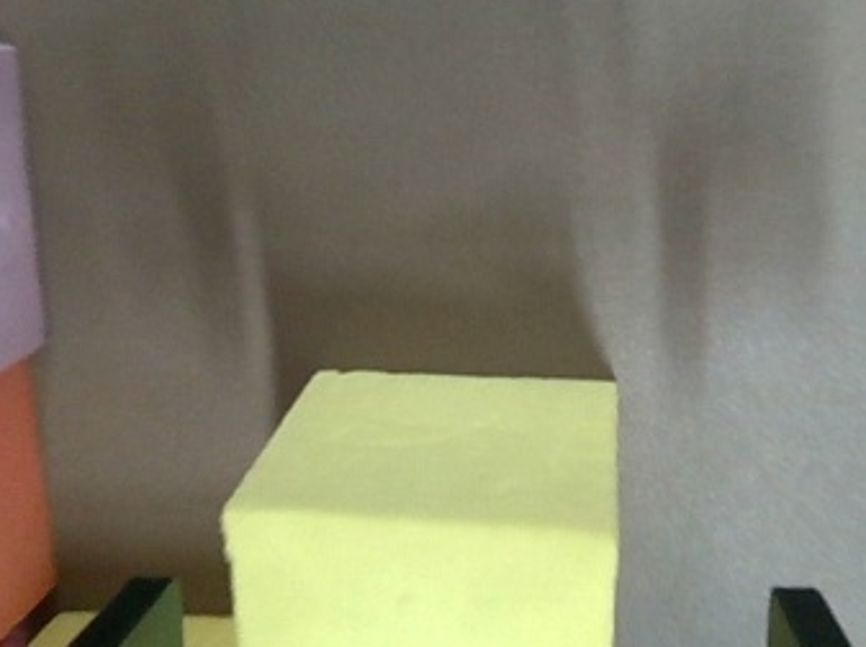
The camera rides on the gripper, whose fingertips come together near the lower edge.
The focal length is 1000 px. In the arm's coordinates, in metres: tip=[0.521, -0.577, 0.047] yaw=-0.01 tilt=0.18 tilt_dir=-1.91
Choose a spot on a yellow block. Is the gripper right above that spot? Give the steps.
Yellow block: pixel (420, 532)
Going straight down, the gripper lands at: (477, 638)
Offset right in the image ~ -0.006 m
Offset up in the image ~ 0.026 m
Image right, in the arm's axes = (cos(yaw), sin(yaw)) = (cos(-0.01), sin(-0.01)) = (1.000, -0.010)
Image up, in the arm's axes = (-sin(yaw), cos(yaw)) = (0.010, 1.000)
Move = offset right * image right + offset up * image up = -0.006 * (1.000, -0.010) + 0.026 * (0.010, 1.000) = (-0.006, 0.026) m
Target = tip + move = (0.521, -0.577) + (-0.006, 0.026) = (0.515, -0.551) m
Length of the move = sqrt((-0.006)**2 + 0.026**2) = 0.027 m
Lined up (within 0.02 m)? 0.027 >= 0.02, so no
